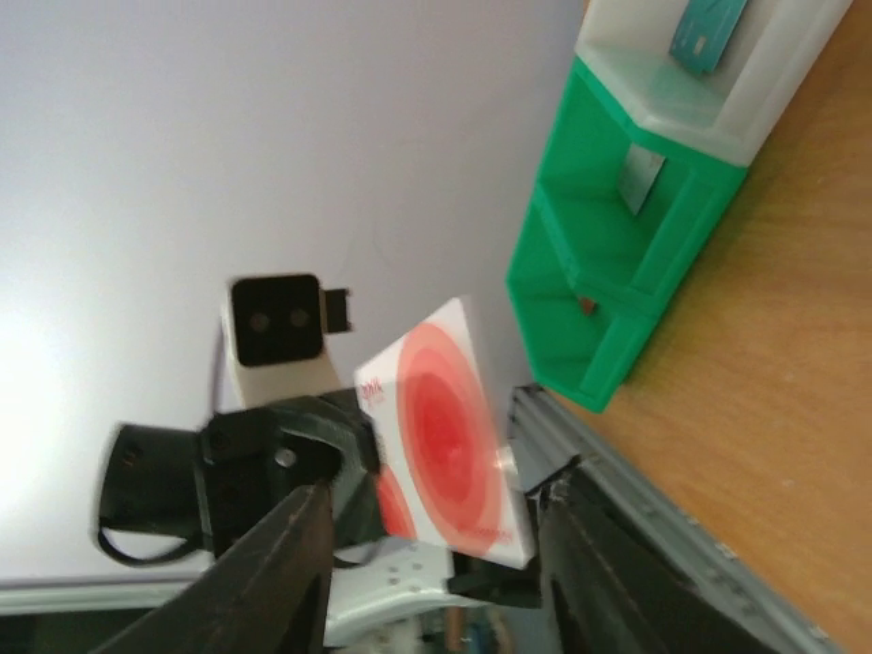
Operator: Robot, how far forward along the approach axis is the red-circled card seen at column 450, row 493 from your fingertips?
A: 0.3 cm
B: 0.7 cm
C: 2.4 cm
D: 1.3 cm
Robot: C: 2.4 cm
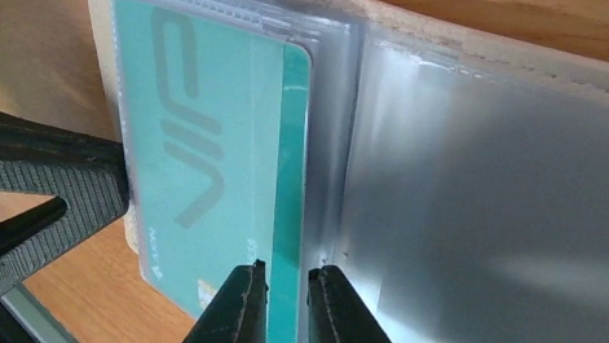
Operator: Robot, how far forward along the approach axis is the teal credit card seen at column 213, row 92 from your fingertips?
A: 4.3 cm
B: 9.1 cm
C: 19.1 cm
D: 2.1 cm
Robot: D: 2.1 cm
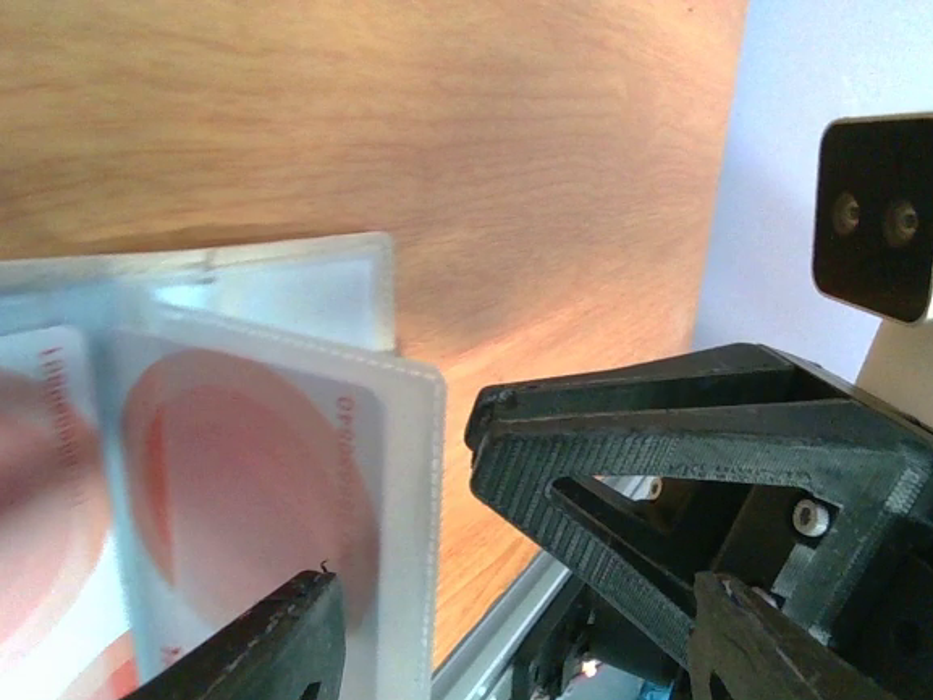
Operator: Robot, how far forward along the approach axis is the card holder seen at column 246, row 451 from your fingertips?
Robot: 1.1 cm
